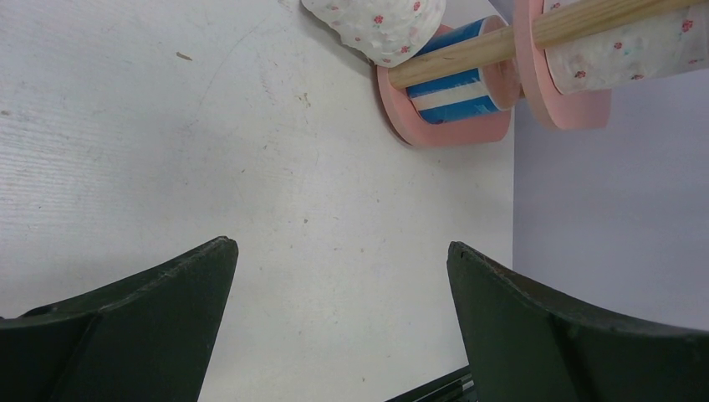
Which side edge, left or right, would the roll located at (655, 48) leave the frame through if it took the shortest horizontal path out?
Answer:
right
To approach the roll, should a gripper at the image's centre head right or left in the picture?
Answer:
right
